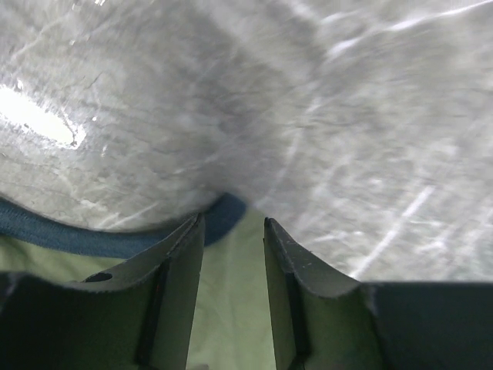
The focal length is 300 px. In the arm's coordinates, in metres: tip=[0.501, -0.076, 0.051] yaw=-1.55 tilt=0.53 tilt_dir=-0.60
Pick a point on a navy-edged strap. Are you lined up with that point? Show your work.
Navy-edged strap: pixel (21, 223)
Where the gripper would land: (216, 190)
Error right in the image ≈ -0.103 m
Error up in the image ≈ -0.005 m
Image right, in the arm's axes = (cos(yaw), sin(yaw)) = (cos(-1.55), sin(-1.55)) = (0.021, -1.000)
Image up, in the arm's axes = (-sin(yaw), cos(yaw)) = (1.000, 0.021)
Move = error right * image right + error up * image up = -0.103 * (0.021, -1.000) + (-0.005) * (1.000, 0.021) = (-0.007, 0.103) m
Goal = tip + move = (0.501, -0.076) + (-0.007, 0.103) = (0.494, 0.027) m
Length of the move = sqrt((-0.007)^2 + 0.103^2) = 0.103 m
Lined up (within 0.02 m)? 0.103 >= 0.02, so no
